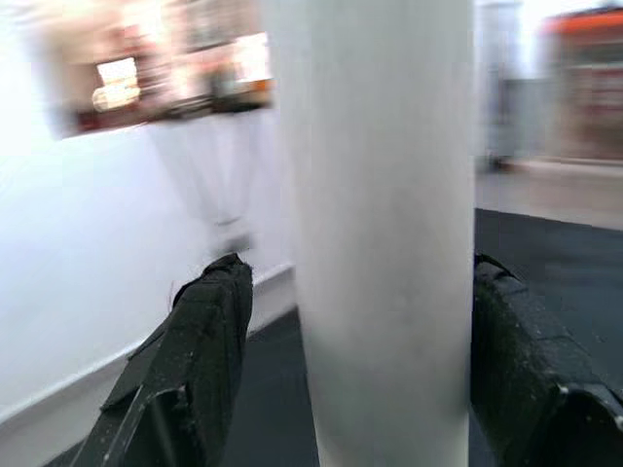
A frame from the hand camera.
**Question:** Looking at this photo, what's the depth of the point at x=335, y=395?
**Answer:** about 7.8 cm

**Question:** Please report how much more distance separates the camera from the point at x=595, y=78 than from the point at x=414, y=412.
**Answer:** about 76.3 cm

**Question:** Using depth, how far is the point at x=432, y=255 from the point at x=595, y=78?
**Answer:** about 102.2 cm

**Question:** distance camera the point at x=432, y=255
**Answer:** about 6.6 cm

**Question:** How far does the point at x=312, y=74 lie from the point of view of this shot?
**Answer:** about 6.1 cm

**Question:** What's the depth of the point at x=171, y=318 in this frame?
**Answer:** about 7.2 cm

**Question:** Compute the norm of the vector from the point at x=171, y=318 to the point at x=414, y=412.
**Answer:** about 4.8 cm

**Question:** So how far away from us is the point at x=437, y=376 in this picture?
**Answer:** about 7.2 cm

